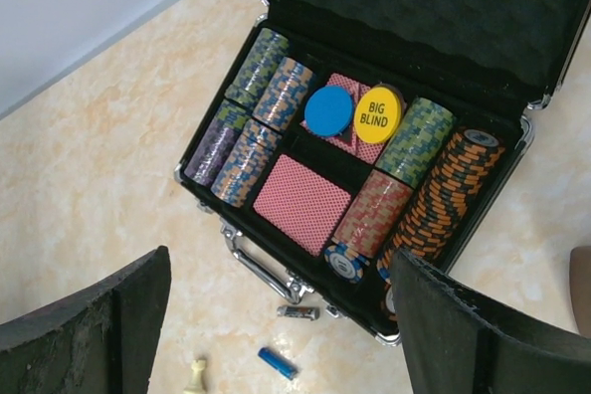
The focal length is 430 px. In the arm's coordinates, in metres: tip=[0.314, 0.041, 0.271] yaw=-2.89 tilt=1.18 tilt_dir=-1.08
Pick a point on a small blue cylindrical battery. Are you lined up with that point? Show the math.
Small blue cylindrical battery: at (277, 362)
Where the gripper would land if it went straight down: (433, 286)
Gap right in the image ≈ -0.153 m
Gap up in the image ≈ -0.069 m
Image right, in the arm's axes = (cos(yaw), sin(yaw)) = (cos(-2.89), sin(-2.89)) = (-0.969, -0.249)
Image up, in the arm's axes = (-sin(yaw), cos(yaw)) = (0.249, -0.969)
Move = gap right × image right + gap up × image up = -0.153 × (-0.969, -0.249) + (-0.069) × (0.249, -0.969) = (0.131, 0.105) m
New position = tip + move = (0.314, 0.041) + (0.131, 0.105) = (0.445, 0.146) m
Length of the move = √(0.131² + 0.105²) = 0.168 m
Lined up (within 0.02 m)? 0.168 ≥ 0.02, so no
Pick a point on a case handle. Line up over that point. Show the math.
Case handle: at (292, 289)
Where the gripper would land if it went straight down: (433, 286)
Gap right in the image ≈ -0.126 m
Gap up in the image ≈ -0.001 m
Image right, in the arm's axes = (cos(yaw), sin(yaw)) = (cos(-2.89), sin(-2.89)) = (-0.969, -0.249)
Image up, in the arm's axes = (-sin(yaw), cos(yaw)) = (0.249, -0.969)
Move = gap right × image right + gap up × image up = -0.126 × (-0.969, -0.249) + (-0.001) × (0.249, -0.969) = (0.122, 0.032) m
New position = tip + move = (0.314, 0.041) + (0.122, 0.032) = (0.436, 0.073) m
Length of the move = √(0.122² + 0.032²) = 0.126 m
Lined up to begin with (within 0.02 m)? 0.126 ≥ 0.02, so no
